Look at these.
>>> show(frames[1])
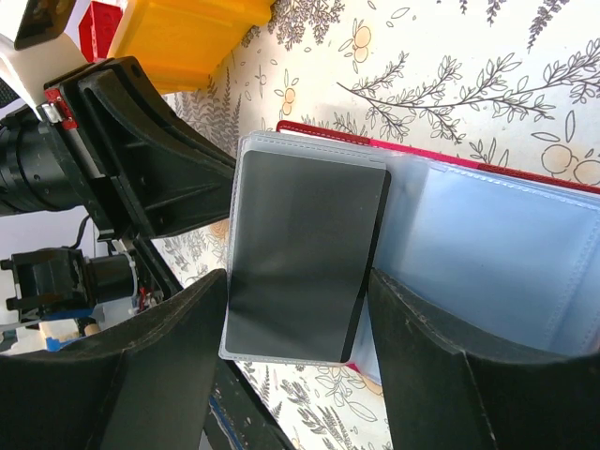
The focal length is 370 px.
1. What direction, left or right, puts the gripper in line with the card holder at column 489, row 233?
right
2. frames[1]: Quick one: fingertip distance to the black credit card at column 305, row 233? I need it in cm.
2.1 cm
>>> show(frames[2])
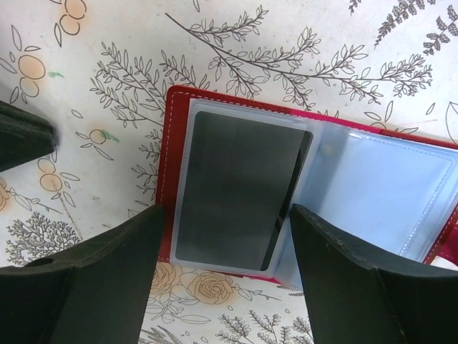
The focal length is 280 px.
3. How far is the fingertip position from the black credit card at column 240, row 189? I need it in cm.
1.4 cm
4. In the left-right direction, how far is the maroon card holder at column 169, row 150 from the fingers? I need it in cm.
left 2.9 cm
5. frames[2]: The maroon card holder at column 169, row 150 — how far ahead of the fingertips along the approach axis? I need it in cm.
2.1 cm
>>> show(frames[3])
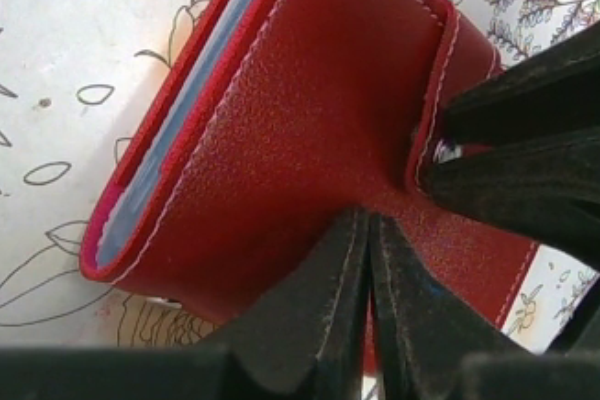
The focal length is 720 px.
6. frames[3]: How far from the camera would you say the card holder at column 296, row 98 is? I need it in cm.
13.4 cm
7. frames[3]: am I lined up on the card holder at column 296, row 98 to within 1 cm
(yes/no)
no
